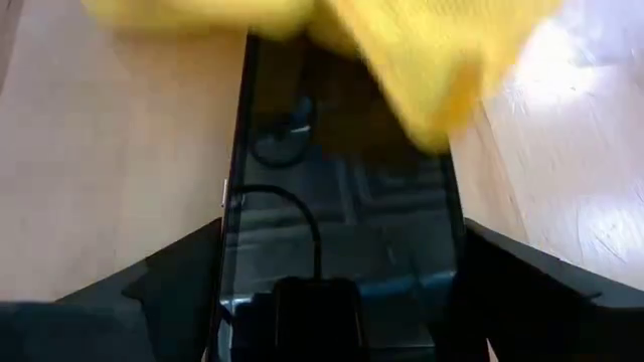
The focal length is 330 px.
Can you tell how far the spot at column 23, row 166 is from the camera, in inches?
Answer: about 4.2 in
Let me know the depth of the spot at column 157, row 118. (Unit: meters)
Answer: about 0.116 m
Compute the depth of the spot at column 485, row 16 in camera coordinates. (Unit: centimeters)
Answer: about 11.0 cm
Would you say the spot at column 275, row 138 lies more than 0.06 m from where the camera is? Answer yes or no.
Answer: yes
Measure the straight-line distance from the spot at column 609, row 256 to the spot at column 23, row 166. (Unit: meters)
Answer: about 0.195 m
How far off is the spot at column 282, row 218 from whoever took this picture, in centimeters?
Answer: about 9.6 cm
